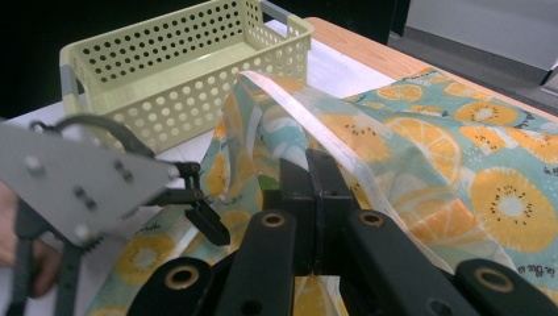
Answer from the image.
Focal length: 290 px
Prompt: is the spot at pixel (x=96, y=19) nearer to camera compared to the spot at pixel (x=519, y=30)
(Y/N)
Response: Y

Prompt: is the spot at pixel (x=32, y=13) nearer to camera compared to the spot at pixel (x=471, y=34)
(Y/N)
Response: Y

Prompt: is the spot at pixel (x=34, y=112) nearer to camera compared to the spot at pixel (x=51, y=184)
(Y/N)
Response: N

Prompt: I'd like the distance from the camera to the spot at pixel (x=134, y=224). Report lengths in m. Round it.
Response: 0.28

Prompt: how far the spot at pixel (x=519, y=30) from the spot at pixel (x=96, y=19)
Report lengths in m. Round it.
Response: 1.60

Prompt: What's the 3D distance the spot at pixel (x=32, y=13) to the spot at pixel (x=471, y=34)? Report lengths in m. Round it.
Response: 1.70

